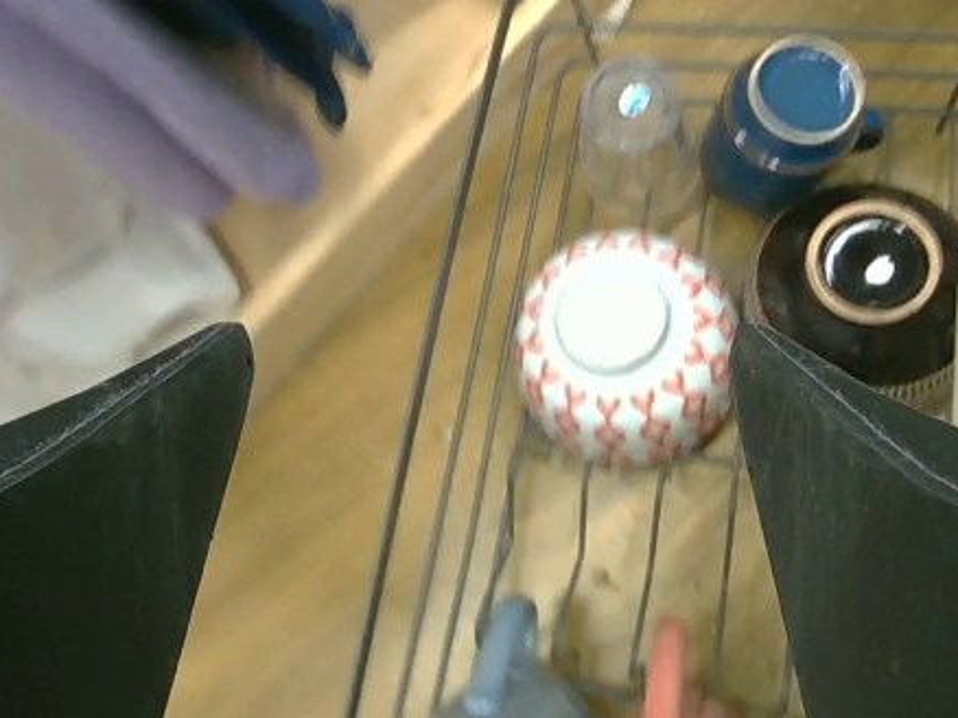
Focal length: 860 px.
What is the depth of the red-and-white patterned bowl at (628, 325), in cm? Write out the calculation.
Actual size ≈ 11.0 cm
Opposite edges: (625, 230), (625, 465)
Size in the image = 465 − 230 = 235 px
Distance from the camera = focal length × actual size ÷ size in the image = 860 × 11.0 ÷ 235 = 40.3 cm
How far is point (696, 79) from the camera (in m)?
0.506
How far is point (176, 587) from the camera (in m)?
0.120
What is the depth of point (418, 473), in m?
0.460
